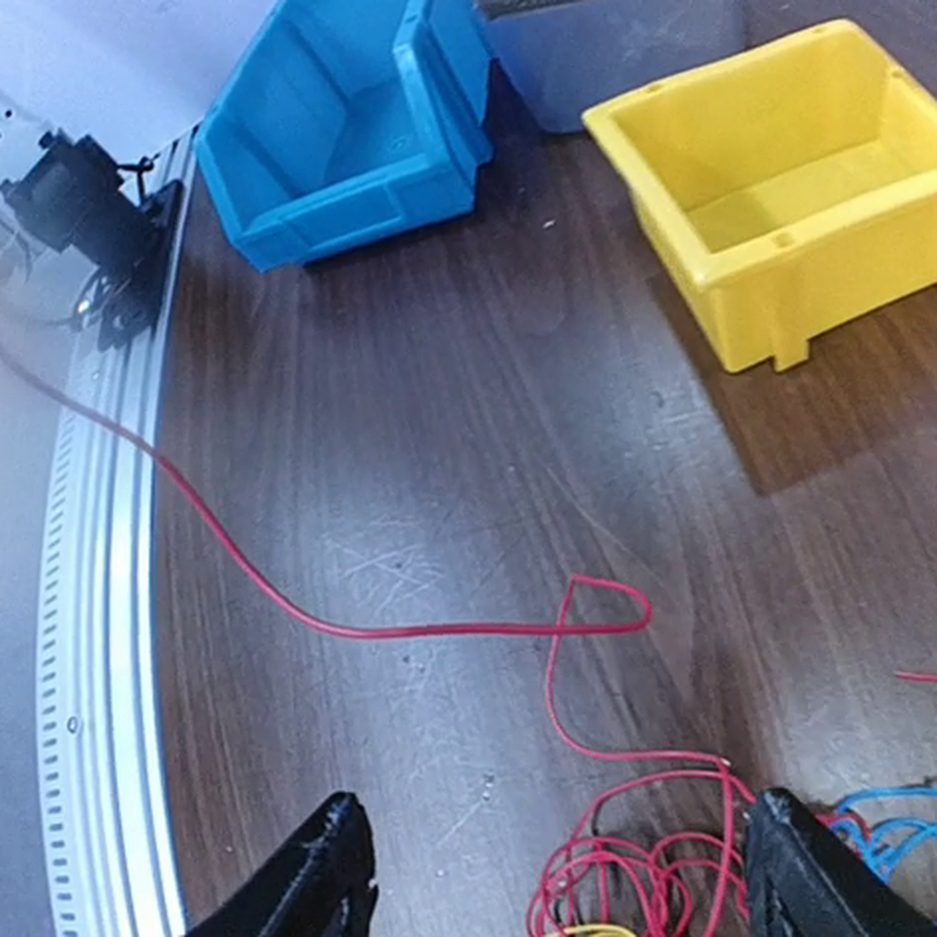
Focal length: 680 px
Query: The small yellow bin at (808, 189) is the destination. Which way should the grey bin at (570, 54) be pushed: left or right?
Result: right
Query: If the gripper has to get away from the small yellow bin at (808, 189), which way should it move vertically in the image, down or up?
Result: down
